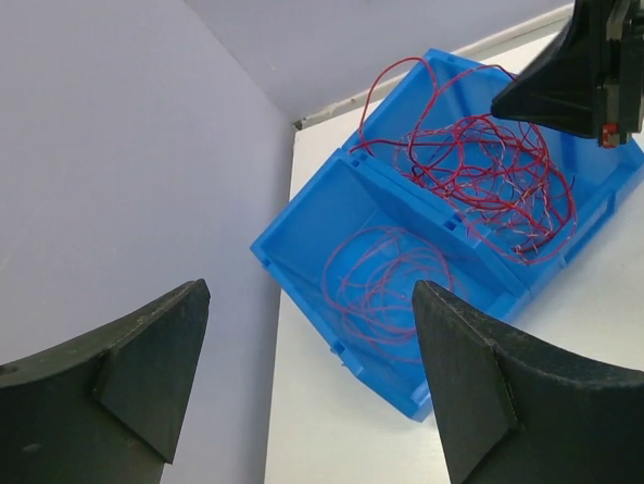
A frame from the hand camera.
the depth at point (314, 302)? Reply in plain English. Roughly 44.0 centimeters from the viewpoint.
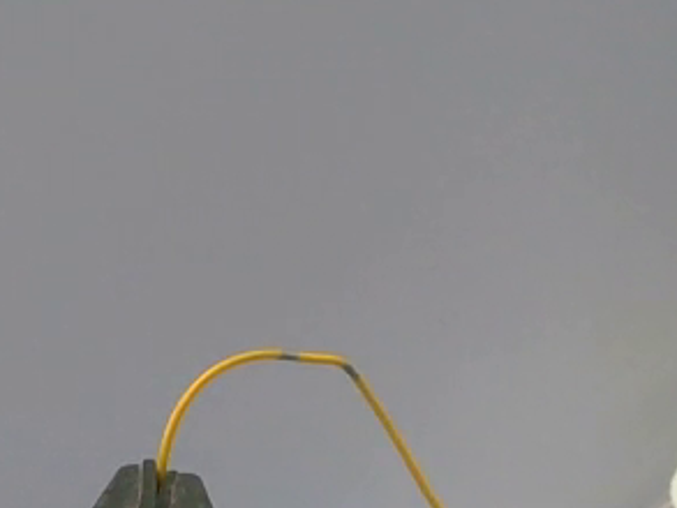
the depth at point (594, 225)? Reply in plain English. Roughly 87.6 centimeters from the viewpoint.
